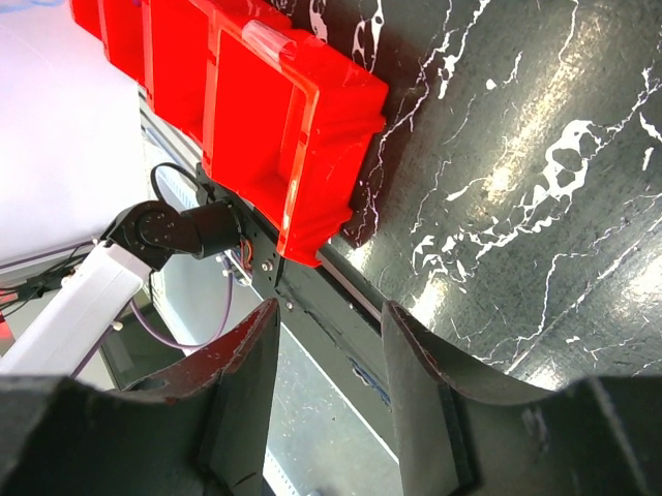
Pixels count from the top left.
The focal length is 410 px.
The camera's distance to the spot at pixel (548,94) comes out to 21.6 centimeters.
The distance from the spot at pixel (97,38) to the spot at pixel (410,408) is 67.9 centimeters.
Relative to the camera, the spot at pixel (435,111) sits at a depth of 27.0 centimeters.
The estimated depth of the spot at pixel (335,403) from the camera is 48.8 centimeters.
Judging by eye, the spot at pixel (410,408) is 9.4 centimeters from the camera.
